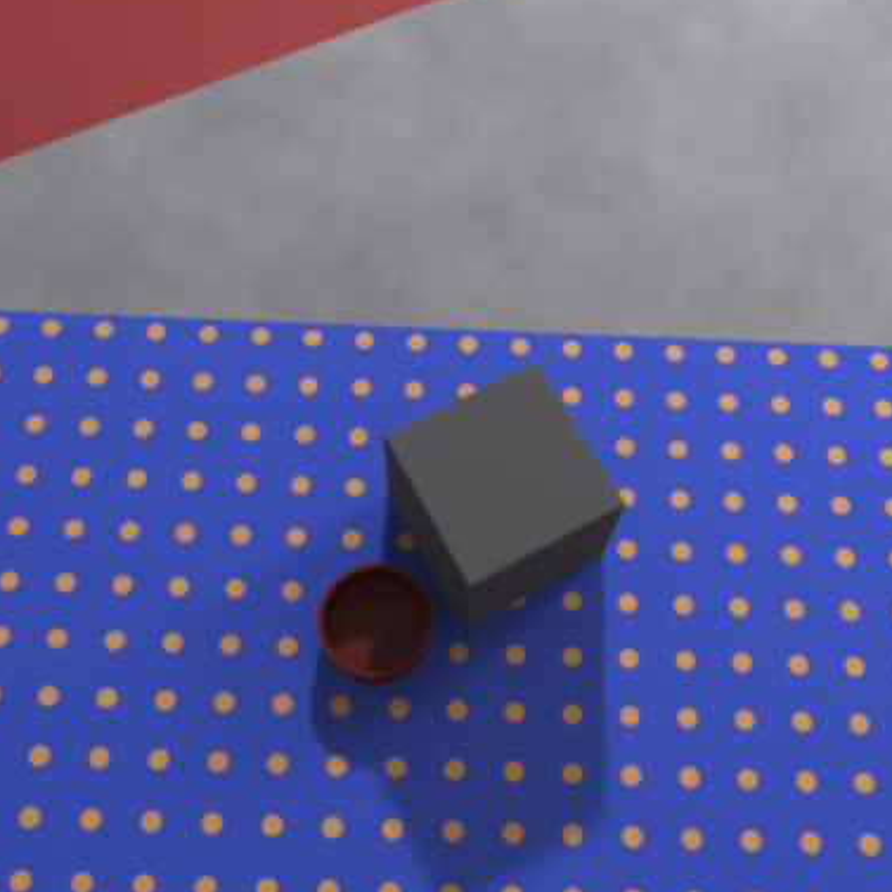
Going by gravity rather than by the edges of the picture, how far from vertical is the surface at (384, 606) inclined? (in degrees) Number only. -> 90
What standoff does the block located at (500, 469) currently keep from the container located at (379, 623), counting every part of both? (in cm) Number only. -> 0.7
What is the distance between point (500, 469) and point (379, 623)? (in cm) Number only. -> 7.5
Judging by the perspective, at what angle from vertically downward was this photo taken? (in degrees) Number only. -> 21
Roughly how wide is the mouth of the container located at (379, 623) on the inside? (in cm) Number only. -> 3.5
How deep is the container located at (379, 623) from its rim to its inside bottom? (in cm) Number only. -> 1.3
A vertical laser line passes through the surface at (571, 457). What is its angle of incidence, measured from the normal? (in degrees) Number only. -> 0
